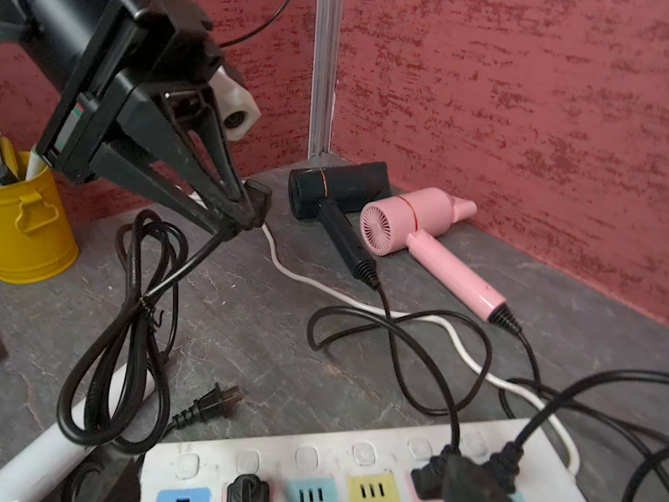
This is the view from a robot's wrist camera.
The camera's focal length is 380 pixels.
viewer distance to the spot at pixel (284, 470) (m) ... 0.26
the spot at pixel (573, 86) depth (m) ... 0.49
farther item, the spot at pixel (504, 175) vs the spot at pixel (36, 218) ... spot at pixel (504, 175)
the spot at pixel (200, 187) distance from viewpoint (m) ... 0.19
the spot at pixel (376, 234) camera range (m) ... 0.51
the spot at pixel (484, 61) observed depth (m) ... 0.56
